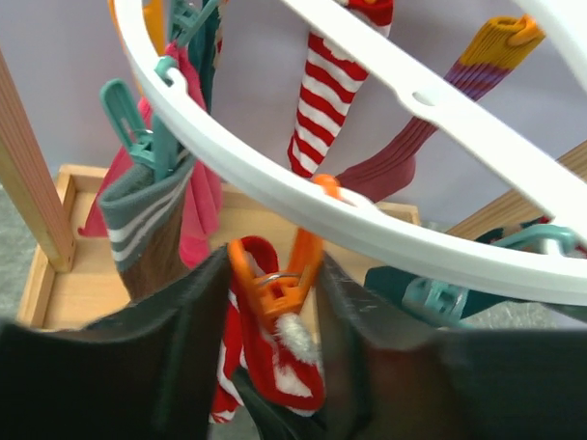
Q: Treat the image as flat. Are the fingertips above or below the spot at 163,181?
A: Below.
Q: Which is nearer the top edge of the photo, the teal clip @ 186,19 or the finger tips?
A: The teal clip @ 186,19.
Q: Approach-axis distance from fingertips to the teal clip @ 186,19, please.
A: 17.4 centimeters.
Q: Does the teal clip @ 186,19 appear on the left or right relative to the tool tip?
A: Left.
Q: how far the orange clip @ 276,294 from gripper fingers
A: 1.6 centimeters.
